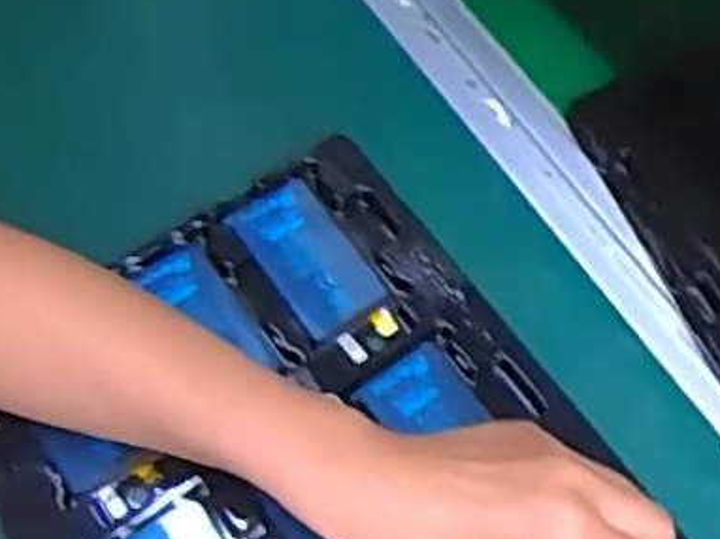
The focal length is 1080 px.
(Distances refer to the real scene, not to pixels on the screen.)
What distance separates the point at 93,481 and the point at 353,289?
14.3 cm

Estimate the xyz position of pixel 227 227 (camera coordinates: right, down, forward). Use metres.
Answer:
(-0.063, -0.020, 0.513)

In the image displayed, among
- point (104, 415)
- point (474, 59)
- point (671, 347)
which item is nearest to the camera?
point (104, 415)

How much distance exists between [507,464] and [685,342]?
0.144 m

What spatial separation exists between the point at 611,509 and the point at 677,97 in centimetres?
23.1

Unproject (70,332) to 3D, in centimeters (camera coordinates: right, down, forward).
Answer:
(-11.5, 2.5, 43.1)

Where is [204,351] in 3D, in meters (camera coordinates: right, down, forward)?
(-0.061, 0.033, 0.428)

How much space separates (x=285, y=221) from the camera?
1.694 ft

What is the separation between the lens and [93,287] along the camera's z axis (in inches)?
17.49

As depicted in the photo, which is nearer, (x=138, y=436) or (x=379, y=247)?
(x=138, y=436)

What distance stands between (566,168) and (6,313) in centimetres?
27.2

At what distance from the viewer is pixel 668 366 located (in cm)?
49.0

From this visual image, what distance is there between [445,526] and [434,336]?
12.1 cm

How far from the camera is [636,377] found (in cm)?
48.9

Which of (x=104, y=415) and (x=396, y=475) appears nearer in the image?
(x=396, y=475)

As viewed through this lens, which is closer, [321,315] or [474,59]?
[321,315]

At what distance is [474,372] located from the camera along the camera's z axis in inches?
19.00

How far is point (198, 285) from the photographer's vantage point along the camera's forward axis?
501 millimetres

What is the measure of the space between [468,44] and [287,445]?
10.44 inches

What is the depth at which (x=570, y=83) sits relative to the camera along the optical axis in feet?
1.834

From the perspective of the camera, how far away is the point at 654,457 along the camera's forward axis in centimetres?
46.7

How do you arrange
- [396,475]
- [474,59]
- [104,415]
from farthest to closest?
[474,59] → [104,415] → [396,475]

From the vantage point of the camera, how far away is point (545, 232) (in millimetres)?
525
